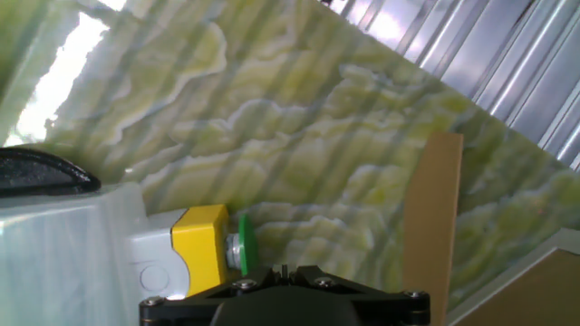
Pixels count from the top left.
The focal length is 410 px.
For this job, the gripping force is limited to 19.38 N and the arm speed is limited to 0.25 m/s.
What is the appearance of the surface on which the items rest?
Glossy, yellow-green, marbled surface

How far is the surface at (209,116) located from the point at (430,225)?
20.7 centimetres

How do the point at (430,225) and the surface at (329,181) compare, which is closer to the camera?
the point at (430,225)

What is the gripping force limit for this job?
19.38 N

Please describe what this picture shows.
A wrist or gripper camera looks down on a shiny patterned surface holding several objects, including a translucent container and brown flat-sided pieces, with ridged metallic material in one corner and a dark gripper at the lower edge.

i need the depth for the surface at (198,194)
37.1 centimetres

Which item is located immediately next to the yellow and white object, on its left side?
The translucent container

